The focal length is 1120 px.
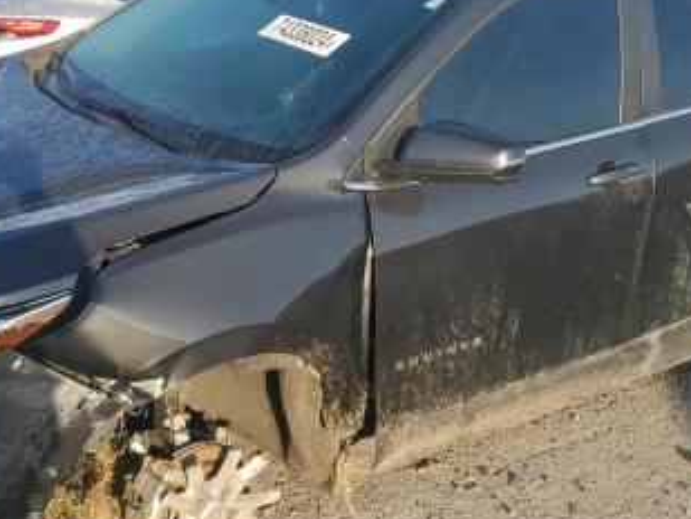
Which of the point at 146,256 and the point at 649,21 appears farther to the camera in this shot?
the point at 649,21

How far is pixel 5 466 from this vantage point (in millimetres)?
2620

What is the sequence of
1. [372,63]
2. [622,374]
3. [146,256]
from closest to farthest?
[146,256] < [372,63] < [622,374]

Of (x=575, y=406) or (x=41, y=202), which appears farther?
(x=575, y=406)

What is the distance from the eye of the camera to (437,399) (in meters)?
3.41

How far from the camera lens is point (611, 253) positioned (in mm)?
3731

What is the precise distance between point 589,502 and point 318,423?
3.81 ft

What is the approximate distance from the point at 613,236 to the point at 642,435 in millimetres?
1012

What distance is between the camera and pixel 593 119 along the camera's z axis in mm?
3664

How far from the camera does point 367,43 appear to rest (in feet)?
11.1

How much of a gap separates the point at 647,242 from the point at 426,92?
3.52 feet

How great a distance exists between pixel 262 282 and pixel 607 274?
138cm

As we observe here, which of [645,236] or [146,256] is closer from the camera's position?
[146,256]

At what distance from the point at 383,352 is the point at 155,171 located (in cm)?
82

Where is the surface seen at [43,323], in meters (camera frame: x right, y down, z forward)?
(-0.71, 0.15, 2.61)

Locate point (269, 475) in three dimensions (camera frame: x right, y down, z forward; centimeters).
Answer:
(-26, 73, 379)

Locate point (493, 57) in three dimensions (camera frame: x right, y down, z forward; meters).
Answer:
(0.45, -0.62, 3.45)

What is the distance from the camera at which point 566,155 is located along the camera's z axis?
3.54 metres

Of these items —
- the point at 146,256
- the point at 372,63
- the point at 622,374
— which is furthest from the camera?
the point at 622,374

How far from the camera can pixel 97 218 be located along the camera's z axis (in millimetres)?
2750

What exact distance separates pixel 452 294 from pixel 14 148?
52.5 inches

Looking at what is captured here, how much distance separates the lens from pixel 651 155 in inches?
148

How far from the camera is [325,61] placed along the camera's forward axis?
11.1 feet
